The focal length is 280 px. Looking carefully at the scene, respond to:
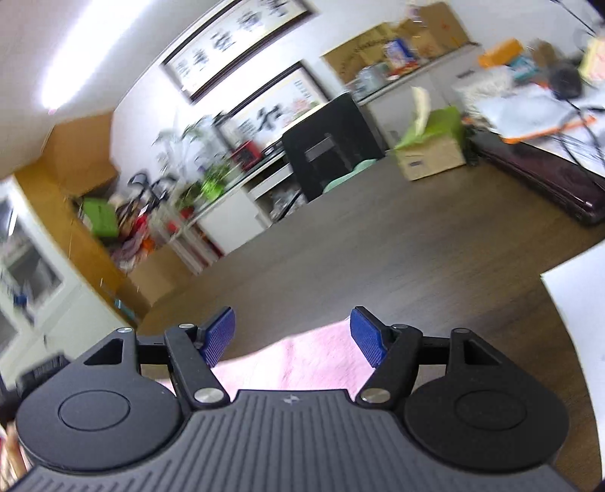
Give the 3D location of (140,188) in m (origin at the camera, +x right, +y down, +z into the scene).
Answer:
(-0.899, -0.353, 1.450)

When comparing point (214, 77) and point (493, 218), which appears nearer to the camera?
point (493, 218)

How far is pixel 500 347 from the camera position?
0.125 meters

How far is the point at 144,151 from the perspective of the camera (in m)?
2.104

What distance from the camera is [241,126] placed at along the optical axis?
1934 mm

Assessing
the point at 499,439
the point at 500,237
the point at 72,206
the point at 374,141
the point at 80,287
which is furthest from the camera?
the point at 72,206

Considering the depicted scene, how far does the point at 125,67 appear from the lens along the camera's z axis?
1.499m

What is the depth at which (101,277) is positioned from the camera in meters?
1.636

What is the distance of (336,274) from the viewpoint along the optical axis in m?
0.311

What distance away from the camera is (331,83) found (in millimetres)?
1712

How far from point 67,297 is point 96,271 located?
2.101 ft

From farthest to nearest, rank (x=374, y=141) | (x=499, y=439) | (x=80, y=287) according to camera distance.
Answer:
(x=80, y=287)
(x=374, y=141)
(x=499, y=439)

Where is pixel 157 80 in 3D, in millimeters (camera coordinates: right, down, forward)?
(-1108, -1364, 1791)

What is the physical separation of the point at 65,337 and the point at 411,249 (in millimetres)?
1427

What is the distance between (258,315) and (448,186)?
0.282 metres

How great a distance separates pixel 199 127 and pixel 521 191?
6.706ft

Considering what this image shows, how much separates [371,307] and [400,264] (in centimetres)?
5.1

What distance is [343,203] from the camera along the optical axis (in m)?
0.463

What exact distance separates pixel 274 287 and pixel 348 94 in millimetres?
834

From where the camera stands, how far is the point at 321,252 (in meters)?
0.373

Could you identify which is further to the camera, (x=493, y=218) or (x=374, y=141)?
(x=374, y=141)

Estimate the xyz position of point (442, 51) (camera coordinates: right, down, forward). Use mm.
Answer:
(824, -1091, 1113)

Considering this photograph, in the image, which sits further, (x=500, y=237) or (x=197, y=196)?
(x=197, y=196)
